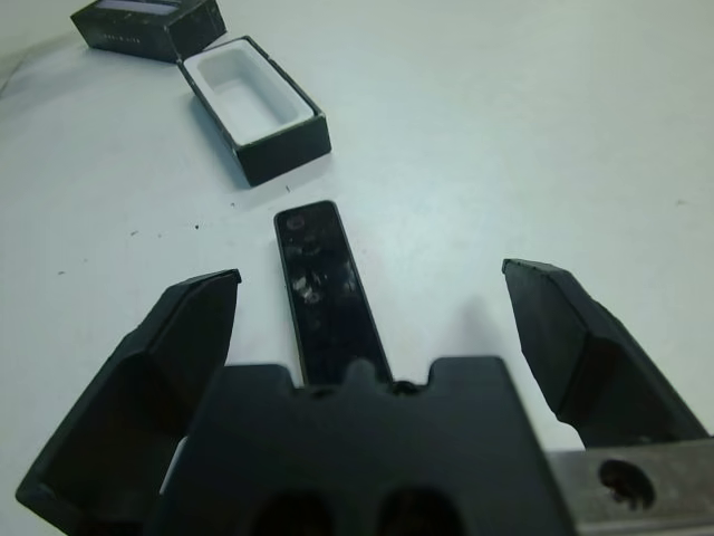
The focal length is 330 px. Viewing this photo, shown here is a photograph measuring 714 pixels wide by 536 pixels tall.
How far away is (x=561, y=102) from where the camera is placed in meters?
0.196

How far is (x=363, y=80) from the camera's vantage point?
0.721ft

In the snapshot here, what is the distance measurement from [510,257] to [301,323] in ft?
0.310

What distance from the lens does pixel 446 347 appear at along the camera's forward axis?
0.419 ft

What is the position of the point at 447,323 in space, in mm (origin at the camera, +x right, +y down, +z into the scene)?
(32, 15, 133)

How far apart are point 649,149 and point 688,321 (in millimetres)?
102

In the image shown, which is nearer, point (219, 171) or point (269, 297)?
point (269, 297)

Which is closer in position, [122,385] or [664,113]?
[122,385]

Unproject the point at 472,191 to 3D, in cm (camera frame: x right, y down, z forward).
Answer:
(5.2, -4.8, 16.6)

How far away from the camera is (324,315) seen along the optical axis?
11.9cm

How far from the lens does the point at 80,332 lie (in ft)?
0.459

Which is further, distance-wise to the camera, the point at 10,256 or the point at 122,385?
the point at 10,256

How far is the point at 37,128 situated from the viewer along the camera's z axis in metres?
0.217

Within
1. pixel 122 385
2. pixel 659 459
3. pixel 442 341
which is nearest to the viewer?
pixel 659 459

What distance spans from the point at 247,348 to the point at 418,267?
0.080 m

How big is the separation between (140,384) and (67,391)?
0.087 metres

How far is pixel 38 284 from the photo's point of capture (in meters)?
0.153

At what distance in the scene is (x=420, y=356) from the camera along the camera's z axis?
127mm

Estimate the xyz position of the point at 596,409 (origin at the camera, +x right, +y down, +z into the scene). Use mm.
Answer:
(54, 29, 78)

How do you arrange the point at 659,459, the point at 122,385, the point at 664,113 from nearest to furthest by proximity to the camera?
the point at 659,459 → the point at 122,385 → the point at 664,113

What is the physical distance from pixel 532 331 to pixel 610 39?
259 millimetres

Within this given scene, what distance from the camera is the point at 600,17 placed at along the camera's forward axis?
24.5 centimetres

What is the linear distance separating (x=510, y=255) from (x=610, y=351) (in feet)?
0.263
